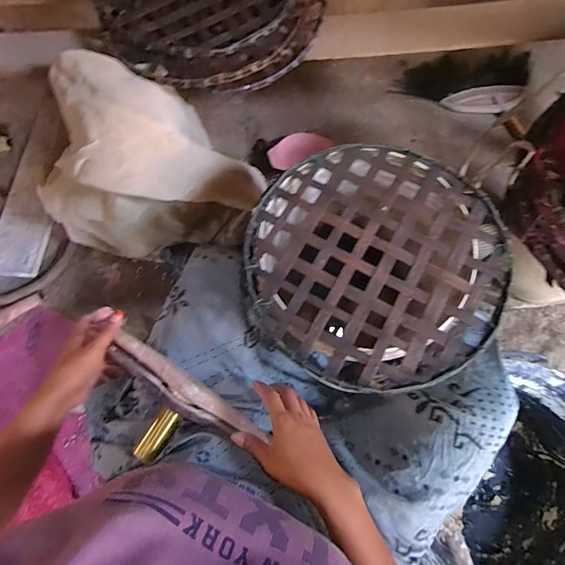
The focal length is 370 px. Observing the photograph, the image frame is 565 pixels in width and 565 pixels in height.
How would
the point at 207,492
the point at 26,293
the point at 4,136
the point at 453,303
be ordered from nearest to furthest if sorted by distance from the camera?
the point at 207,492
the point at 453,303
the point at 26,293
the point at 4,136

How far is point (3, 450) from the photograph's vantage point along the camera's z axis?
1.314 ft

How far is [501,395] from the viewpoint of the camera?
19.19 inches

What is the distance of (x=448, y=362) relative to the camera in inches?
18.55

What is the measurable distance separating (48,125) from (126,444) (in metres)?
0.914

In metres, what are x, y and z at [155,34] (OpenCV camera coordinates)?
(-0.208, -0.408, 0.612)

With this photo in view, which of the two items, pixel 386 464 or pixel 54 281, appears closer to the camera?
pixel 386 464

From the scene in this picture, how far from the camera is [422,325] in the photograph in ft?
1.588

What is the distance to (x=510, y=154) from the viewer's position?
0.646 metres

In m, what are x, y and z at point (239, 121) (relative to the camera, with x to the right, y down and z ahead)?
(-0.119, -0.445, 1.033)

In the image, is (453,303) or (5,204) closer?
(453,303)

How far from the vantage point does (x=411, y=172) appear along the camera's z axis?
0.547 metres

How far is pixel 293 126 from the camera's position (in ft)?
3.403

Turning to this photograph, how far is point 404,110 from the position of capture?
1.039 meters

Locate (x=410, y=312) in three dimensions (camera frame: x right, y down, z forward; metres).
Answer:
(0.168, 0.039, 0.490)

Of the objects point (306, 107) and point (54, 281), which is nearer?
point (54, 281)

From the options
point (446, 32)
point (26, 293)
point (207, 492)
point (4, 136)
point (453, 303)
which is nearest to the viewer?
point (207, 492)

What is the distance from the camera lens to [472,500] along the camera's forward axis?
0.759 metres

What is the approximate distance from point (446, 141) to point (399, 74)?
0.252 metres

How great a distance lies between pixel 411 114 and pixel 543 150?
540 mm

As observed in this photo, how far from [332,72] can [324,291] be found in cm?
84.7

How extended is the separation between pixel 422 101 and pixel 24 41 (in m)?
0.955

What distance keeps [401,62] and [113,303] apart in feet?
3.333
